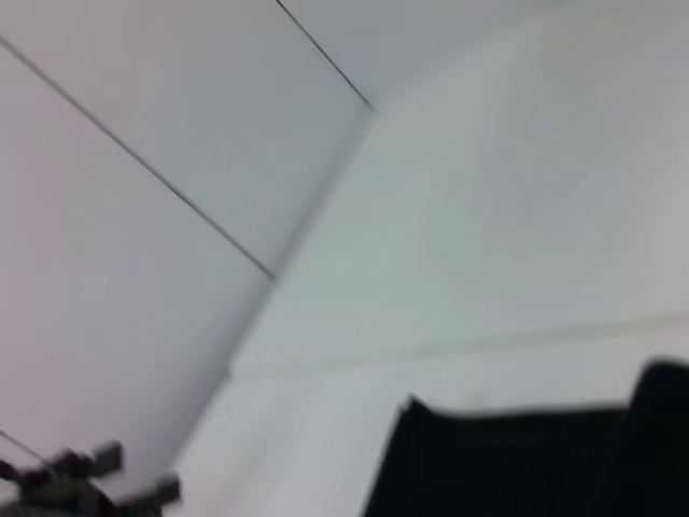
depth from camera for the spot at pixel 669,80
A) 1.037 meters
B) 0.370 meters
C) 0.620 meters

C) 0.620 meters

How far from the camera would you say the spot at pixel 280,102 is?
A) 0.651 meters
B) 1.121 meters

B) 1.121 meters

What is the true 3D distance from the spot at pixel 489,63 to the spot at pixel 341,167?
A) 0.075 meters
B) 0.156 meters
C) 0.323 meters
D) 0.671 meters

C) 0.323 meters

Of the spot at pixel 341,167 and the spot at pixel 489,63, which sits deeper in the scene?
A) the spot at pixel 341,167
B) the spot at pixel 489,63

A) the spot at pixel 341,167

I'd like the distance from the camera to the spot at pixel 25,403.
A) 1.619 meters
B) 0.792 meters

B) 0.792 meters

